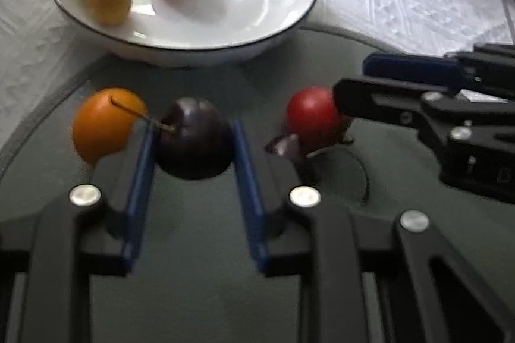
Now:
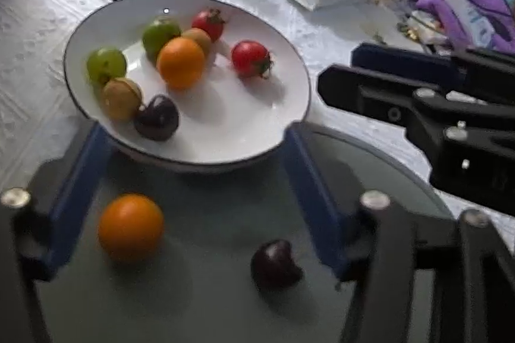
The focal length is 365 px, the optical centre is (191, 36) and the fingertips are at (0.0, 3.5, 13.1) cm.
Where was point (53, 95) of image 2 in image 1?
[43, 8]
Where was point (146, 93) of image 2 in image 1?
out of view
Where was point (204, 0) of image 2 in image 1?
out of view
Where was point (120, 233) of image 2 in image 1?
[91, 126]
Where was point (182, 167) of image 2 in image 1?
[173, 58]
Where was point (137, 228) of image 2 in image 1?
[112, 122]
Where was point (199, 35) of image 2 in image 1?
out of view
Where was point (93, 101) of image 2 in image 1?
[80, 6]
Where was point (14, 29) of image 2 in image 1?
out of view
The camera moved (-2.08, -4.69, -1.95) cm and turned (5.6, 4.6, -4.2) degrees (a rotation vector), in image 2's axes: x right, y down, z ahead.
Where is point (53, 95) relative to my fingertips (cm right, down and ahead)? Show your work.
Match in image 1: (43, 8)
Lens distortion: too large to triangulate
Depth by eye: about 24.8 cm
Right of the camera: about -9.9 cm
Down from the camera: about 4.2 cm
From the fingertips = (right, down, depth) - fingertips = (-9.9, 4.2, 24.8) - (0.0, 3.5, 13.1) = (-9.9, 0.7, 11.7) cm
Would the fingertips close on that exact spot? no
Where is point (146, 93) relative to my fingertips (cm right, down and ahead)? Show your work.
Match in image 1: out of view, so can't triangulate
Depth by eye: about 25.7 cm
Right of the camera = (x - centre x) * depth / focal length = (146 - 191) * 25.7 / 365 = -3.2 cm
Down from the camera = (y - centre y) * depth / focal length = (93 - 36) * 25.7 / 365 = 4.0 cm
From the fingertips = (right, down, depth) - fingertips = (-3.2, 4.0, 25.7) - (0.0, 3.5, 13.1) = (-3.2, 0.5, 12.6) cm
Would the fingertips close on that exact spot? no
